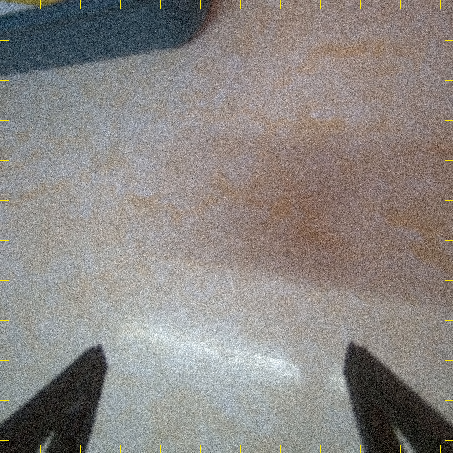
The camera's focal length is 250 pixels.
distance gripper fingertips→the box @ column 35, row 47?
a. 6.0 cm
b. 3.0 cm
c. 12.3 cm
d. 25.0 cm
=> d
